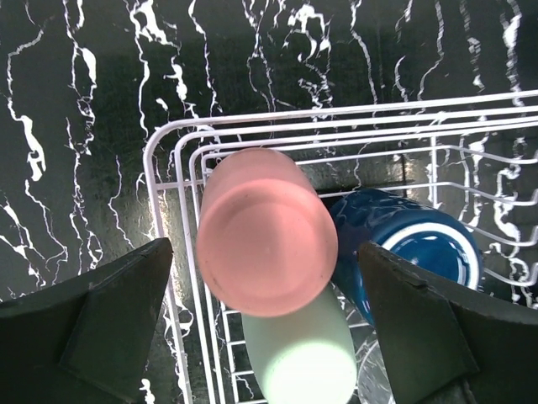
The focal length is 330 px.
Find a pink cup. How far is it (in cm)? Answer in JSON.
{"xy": [267, 241], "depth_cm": 13.5}
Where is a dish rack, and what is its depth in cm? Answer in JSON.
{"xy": [438, 151], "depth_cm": 30.1}
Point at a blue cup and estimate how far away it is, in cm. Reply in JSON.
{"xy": [423, 235], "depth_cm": 18.9}
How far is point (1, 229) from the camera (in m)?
0.270
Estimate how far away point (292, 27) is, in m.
0.275
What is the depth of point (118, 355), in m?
0.096
